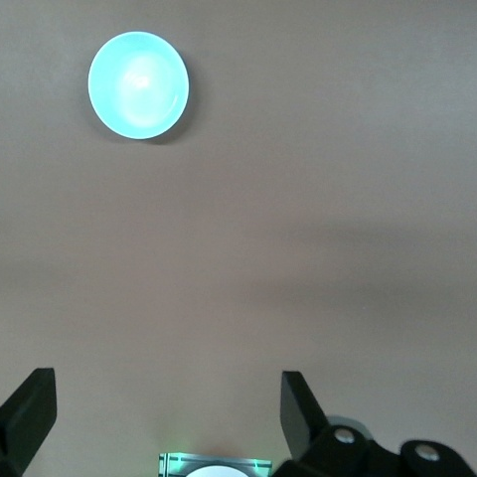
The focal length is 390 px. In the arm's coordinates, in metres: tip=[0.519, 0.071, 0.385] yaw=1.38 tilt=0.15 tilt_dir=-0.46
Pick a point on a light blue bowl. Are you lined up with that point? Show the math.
Light blue bowl: at (138, 77)
Going straight down, the gripper lands at: (197, 211)
Offset right in the picture ≈ -0.073 m
Offset up in the picture ≈ 0.176 m
Picture right, in the arm's axes = (cos(yaw), sin(yaw)) = (cos(1.38), sin(1.38)) = (0.190, 0.982)
Picture up, in the arm's axes = (-sin(yaw), cos(yaw)) = (-0.982, 0.190)
Move = offset right × picture right + offset up × picture up = -0.073 × (0.190, 0.982) + 0.176 × (-0.982, 0.190) = (-0.187, -0.038) m
New position = tip + move = (0.519, 0.071) + (-0.187, -0.038) = (0.332, 0.033) m
Distance to move = √((-0.187)² + (-0.038)²) = 0.191 m
Lined up (within 0.02 m)? 0.191 ≥ 0.02, so no
